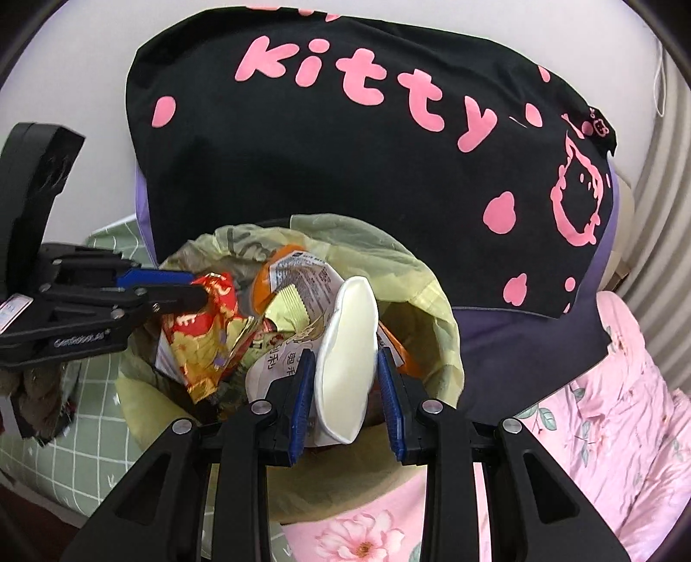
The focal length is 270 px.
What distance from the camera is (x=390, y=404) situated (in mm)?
85

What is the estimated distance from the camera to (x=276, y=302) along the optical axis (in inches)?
7.55

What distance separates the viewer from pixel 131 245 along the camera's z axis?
29.3cm

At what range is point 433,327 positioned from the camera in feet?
0.468

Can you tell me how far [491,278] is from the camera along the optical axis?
0.392 m

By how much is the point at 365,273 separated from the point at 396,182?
12.1cm

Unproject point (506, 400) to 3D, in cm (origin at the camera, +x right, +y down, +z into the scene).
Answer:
(29.3, 19.8, 39.2)

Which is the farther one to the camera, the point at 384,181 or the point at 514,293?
the point at 514,293

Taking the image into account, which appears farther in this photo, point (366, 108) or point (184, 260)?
point (366, 108)

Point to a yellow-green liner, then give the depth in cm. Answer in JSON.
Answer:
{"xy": [432, 311], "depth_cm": 14.4}

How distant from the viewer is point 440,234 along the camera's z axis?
300 mm

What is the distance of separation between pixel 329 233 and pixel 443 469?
188 mm

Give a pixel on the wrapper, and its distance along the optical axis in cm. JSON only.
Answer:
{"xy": [202, 341], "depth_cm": 15.0}

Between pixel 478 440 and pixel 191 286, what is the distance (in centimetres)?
16.9

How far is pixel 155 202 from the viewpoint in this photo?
0.218 meters

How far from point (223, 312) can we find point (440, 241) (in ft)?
0.845

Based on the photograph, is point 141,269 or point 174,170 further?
point 174,170

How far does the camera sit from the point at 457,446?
0.059 metres

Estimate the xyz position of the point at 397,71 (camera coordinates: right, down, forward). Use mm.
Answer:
(52, -218, 195)
